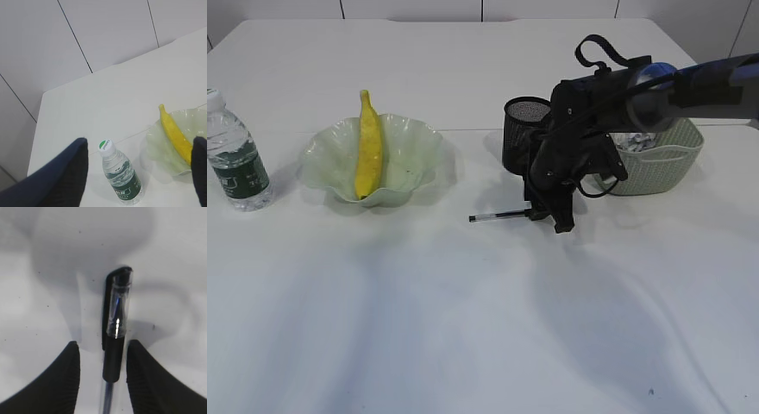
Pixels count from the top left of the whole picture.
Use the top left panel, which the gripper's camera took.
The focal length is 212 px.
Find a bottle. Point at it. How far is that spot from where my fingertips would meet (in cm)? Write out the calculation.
Where the fingertips would meet: pixel (139, 152), depth ≈ 12.0 cm
Bottle: pixel (120, 176), depth ≈ 42.9 cm
Ahead = object depth − fingertip depth = 42.9 − 12.0 = 30.9 cm
Right of the fingertips ≈ -3.3 cm
Down from the fingertips ≈ 13.0 cm
Straight-line distance = √(ahead² + right² + down²) = √(30.9² + (-3.3)² + 13.0²) = 33.7 cm
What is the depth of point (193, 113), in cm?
60.1
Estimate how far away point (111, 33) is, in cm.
106.7
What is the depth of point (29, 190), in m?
0.071
